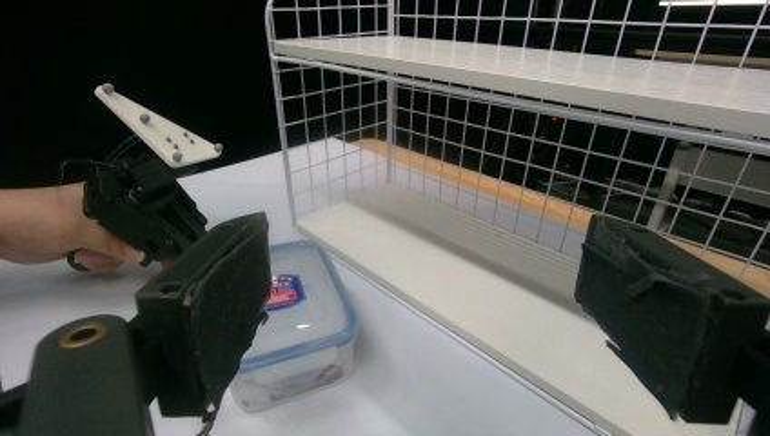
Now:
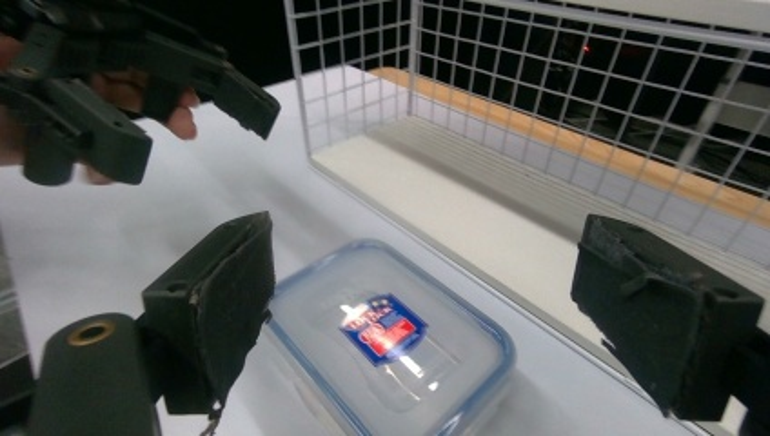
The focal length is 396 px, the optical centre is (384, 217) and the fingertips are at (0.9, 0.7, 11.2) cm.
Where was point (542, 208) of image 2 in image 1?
[510, 265]
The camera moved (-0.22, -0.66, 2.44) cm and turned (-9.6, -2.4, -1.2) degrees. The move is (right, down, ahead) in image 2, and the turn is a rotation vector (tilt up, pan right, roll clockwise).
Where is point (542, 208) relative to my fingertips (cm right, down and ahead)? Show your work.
Match in image 1: (510, 265)
Lens distortion: small, but the shift is too small to rely on once the turn is undone
Estimated depth ≈ 34.7 cm
Right of the camera = (x - centre x) × depth / focal length = (542 - 384) × 34.7 / 396 = 13.8 cm
Down from the camera = (y - centre y) × depth / focal length = (208 - 217) × 34.7 / 396 = -0.8 cm
Offset = (right, down, depth) - fingertips = (13.8, -0.8, 34.7) - (0.9, 0.7, 11.2) = (12.9, -1.5, 23.5) cm
Would closing now pinch that exact spot? no
